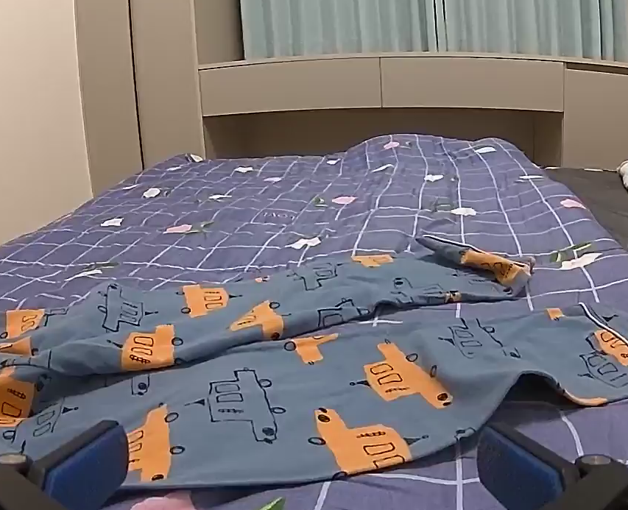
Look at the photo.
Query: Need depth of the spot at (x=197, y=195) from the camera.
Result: Looks like 43.4 inches.
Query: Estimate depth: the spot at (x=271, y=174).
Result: I'd estimate 51.4 inches.
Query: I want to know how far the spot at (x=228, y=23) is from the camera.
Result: Looks like 92.6 inches.
